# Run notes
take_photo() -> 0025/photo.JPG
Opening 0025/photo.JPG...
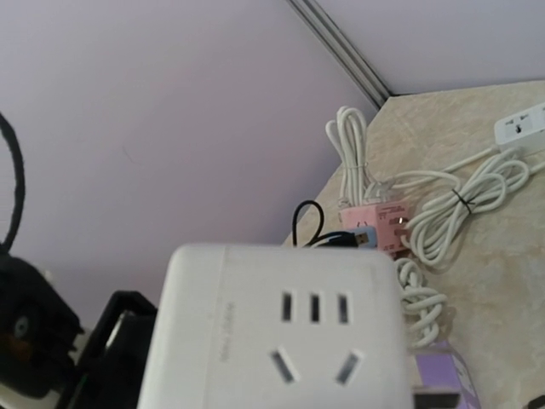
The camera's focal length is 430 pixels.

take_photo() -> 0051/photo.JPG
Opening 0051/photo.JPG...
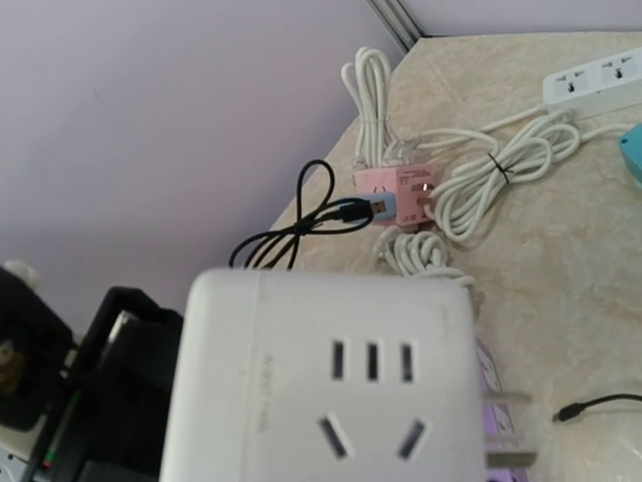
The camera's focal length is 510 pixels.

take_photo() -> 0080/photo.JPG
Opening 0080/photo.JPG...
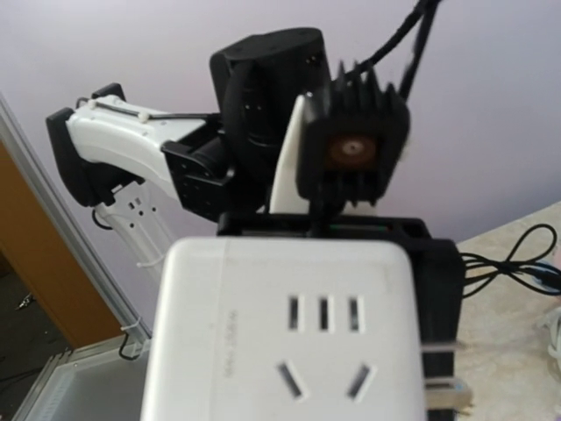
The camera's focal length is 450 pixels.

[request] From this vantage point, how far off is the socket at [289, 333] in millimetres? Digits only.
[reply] 84
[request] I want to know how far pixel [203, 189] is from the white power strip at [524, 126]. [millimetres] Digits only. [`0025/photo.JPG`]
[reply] 490
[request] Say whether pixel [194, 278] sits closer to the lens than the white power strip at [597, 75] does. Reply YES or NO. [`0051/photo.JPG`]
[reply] NO
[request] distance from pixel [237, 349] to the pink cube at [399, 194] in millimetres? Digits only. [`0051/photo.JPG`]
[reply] 430
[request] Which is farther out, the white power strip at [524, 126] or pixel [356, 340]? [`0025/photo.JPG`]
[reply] white power strip at [524, 126]
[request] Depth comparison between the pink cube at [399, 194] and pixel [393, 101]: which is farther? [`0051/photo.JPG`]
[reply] pixel [393, 101]
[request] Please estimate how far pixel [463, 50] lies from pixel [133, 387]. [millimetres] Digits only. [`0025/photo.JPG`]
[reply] 652
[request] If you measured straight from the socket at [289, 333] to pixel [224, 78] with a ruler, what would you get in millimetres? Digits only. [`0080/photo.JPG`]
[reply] 202
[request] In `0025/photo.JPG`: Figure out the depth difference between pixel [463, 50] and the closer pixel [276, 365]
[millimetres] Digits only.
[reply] 535
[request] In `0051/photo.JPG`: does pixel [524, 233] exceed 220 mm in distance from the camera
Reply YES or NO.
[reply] YES
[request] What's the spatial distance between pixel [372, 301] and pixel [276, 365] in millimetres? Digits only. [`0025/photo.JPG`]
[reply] 26
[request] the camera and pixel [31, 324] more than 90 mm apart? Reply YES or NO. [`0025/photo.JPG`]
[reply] YES
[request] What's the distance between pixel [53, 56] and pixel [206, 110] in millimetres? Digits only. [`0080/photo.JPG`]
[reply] 266
